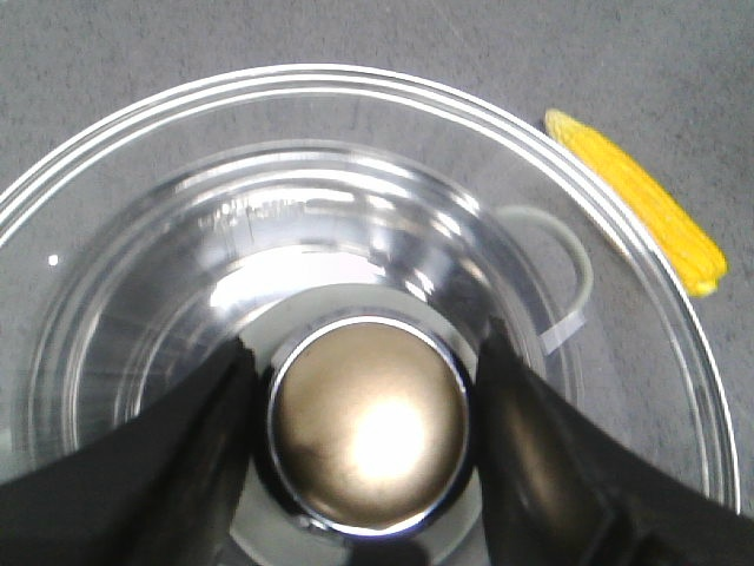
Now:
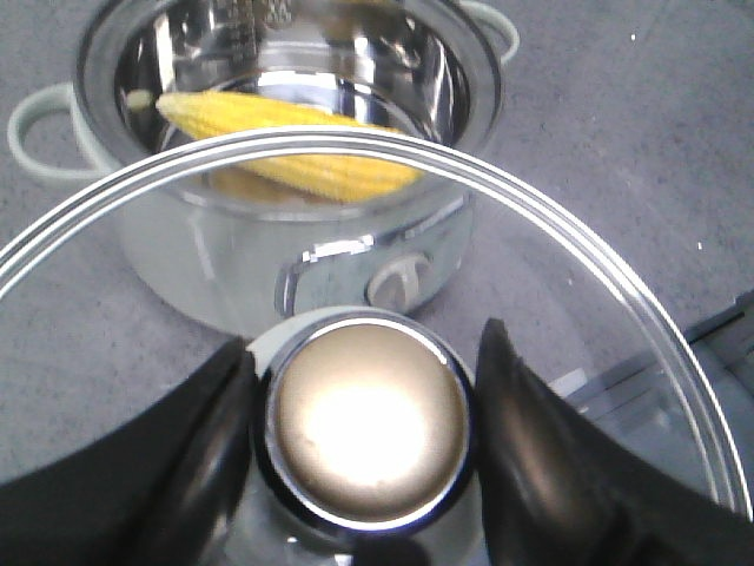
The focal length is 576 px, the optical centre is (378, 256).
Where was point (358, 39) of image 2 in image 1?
[373, 231]
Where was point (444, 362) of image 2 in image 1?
moved
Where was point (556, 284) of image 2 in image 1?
hidden
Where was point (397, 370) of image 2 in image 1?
moved
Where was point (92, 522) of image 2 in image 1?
on the gripper
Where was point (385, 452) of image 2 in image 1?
moved
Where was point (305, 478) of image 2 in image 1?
moved
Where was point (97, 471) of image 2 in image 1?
on the gripper
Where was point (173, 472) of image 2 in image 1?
on the gripper
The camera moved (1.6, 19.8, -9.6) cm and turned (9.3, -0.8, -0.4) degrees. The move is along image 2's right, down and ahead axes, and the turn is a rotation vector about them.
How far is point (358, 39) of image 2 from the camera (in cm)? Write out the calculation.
Match in image 1: (373, 231)
Lens distortion: small
With the camera's turn undone = (373, 231) rotated by (-9.3, 0.8, 0.4) degrees = (381, 325)
Disparity in y = 325 - 39 = 286 px
Pixels from centre = 325 - 256 = 69 px
Depth = (focal length × move down - pixels from centre × move ahead) / disparity = (576 × 19.8 - 69 × (-9.6)) / 286 = (11404.8 - (-662.4)) / 286 = 12067.2 / 286 = 42.2 cm
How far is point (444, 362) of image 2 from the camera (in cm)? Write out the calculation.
Match in image 1: it moved, so can't triangulate
Depth by eye ≈ 11.2 cm
